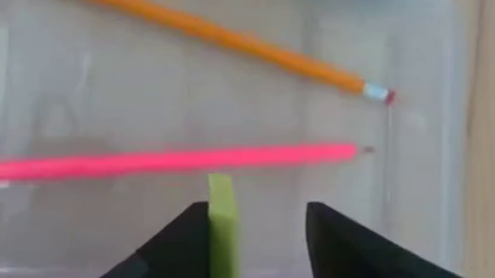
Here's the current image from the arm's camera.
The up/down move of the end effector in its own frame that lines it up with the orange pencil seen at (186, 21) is 5.1 cm up.
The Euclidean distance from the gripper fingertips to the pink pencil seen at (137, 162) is 5.8 cm.
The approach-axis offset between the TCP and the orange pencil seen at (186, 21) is 6.7 cm.
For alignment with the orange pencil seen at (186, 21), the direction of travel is left.
